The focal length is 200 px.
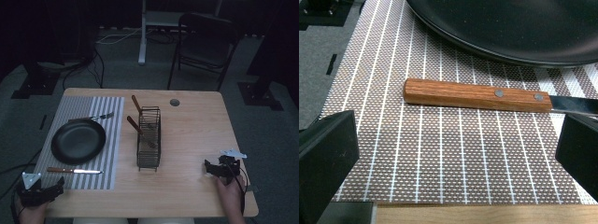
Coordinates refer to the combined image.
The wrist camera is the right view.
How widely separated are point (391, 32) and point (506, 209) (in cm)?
16.0

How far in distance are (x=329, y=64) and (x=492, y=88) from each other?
3.492 feet

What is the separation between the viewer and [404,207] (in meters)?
0.100

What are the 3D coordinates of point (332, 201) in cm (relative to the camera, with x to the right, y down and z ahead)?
(-5.8, 4.5, 9.7)

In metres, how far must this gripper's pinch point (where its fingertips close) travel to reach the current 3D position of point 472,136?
0.018

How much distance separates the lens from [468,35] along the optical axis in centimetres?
16.5

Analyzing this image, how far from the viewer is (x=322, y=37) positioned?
1068 mm

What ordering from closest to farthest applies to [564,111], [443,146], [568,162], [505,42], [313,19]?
[568,162], [443,146], [564,111], [505,42], [313,19]

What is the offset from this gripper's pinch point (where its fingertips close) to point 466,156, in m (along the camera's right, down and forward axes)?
(0.007, 0.018, 0.005)

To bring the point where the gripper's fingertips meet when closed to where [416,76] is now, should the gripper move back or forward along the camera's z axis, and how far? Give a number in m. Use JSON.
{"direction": "forward", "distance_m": 0.035}

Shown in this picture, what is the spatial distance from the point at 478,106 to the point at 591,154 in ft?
0.229

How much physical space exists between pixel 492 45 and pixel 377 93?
0.309ft

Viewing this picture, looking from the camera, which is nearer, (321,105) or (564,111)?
(564,111)

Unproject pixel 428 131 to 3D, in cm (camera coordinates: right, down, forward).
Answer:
(-1.3, 1.2, 12.5)

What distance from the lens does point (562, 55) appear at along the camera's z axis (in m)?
0.163

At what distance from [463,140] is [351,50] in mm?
114

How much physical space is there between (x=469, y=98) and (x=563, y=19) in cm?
14.6

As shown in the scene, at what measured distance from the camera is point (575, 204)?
0.363ft

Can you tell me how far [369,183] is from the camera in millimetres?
104

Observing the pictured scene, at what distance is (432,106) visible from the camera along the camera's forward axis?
5.32 inches

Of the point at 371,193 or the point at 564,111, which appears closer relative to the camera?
the point at 371,193

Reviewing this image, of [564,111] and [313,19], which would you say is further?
[313,19]

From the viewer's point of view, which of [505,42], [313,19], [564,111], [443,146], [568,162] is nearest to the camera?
[568,162]

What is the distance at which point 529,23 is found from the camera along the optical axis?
0.633 ft

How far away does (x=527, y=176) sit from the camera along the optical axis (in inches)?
4.57

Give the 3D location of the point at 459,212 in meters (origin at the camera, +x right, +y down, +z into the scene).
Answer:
(0.005, 0.050, 0.102)

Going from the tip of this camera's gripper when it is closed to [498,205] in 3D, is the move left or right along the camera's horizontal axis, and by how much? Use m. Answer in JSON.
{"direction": "right", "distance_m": 0.022}
